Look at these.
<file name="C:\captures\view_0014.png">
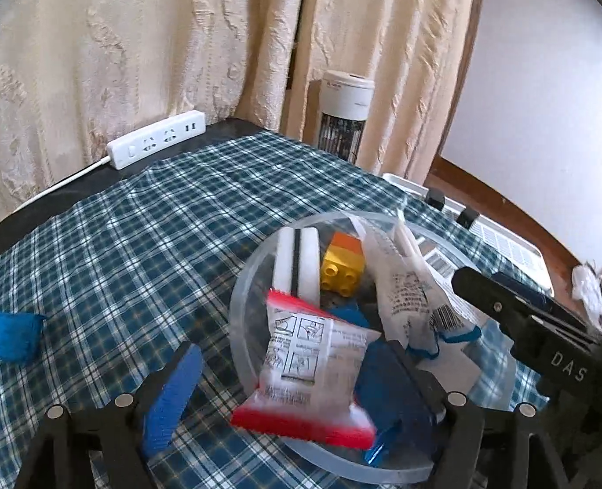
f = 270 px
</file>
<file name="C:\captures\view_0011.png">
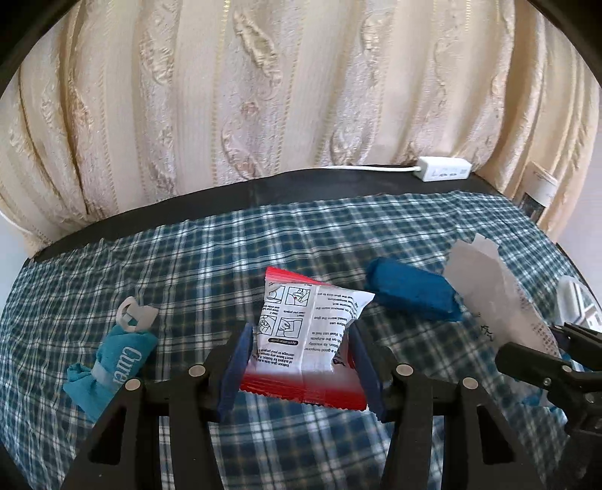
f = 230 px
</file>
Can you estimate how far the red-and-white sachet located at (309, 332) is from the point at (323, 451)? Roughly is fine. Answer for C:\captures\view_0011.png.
They're about 93 mm apart.
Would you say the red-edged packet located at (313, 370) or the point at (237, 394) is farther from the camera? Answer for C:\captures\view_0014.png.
I think the point at (237, 394).
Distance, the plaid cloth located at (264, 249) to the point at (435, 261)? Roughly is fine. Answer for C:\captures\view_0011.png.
roughly 196 mm
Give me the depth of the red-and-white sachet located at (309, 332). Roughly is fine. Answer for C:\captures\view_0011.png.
105 mm or so.
